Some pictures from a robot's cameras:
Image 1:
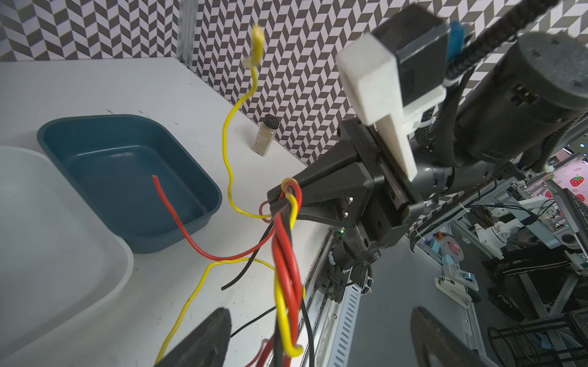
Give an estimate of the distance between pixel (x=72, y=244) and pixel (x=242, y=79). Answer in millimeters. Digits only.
604

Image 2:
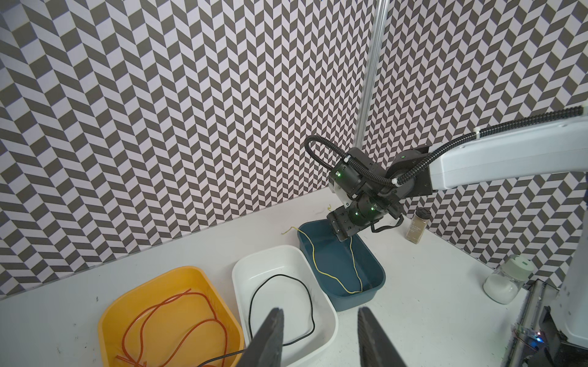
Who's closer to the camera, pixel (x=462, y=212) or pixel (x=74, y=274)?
pixel (x=74, y=274)

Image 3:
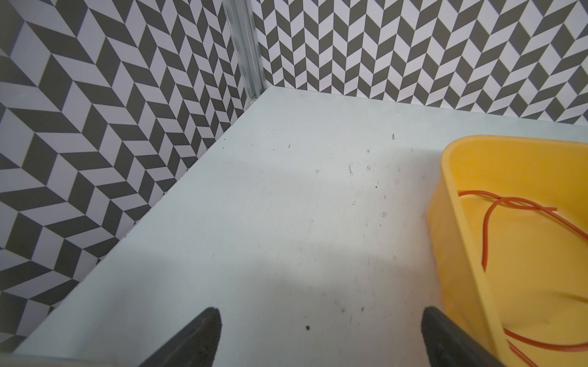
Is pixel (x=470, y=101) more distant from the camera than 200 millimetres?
Yes.

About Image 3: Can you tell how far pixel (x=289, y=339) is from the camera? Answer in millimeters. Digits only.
173

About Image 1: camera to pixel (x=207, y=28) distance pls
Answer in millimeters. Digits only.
659

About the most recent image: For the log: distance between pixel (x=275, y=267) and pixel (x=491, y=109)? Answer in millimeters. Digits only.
480

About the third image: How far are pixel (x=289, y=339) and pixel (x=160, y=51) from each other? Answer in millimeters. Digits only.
379

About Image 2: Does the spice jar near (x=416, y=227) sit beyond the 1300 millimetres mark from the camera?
No.

